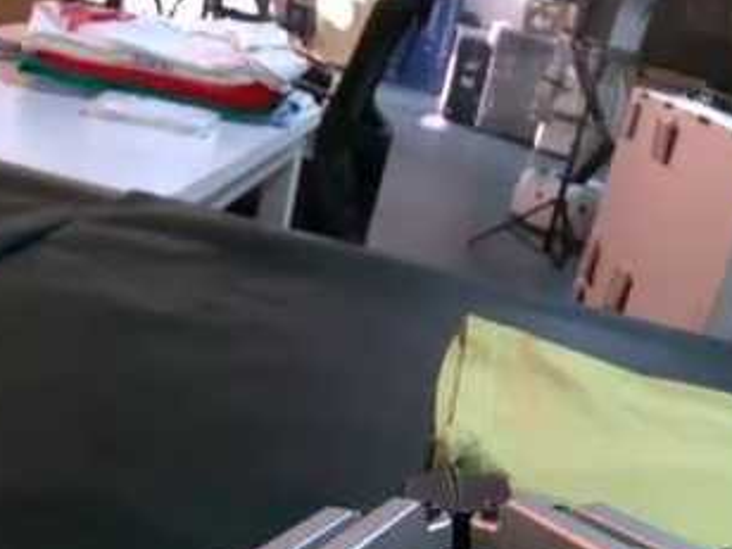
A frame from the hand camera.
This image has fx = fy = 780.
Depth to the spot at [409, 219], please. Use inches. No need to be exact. It's 137 in away.
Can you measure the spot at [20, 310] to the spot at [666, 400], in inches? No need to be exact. 13 in or so.
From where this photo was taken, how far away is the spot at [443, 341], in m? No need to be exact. Estimated at 0.44 m.
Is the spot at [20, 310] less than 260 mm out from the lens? No.
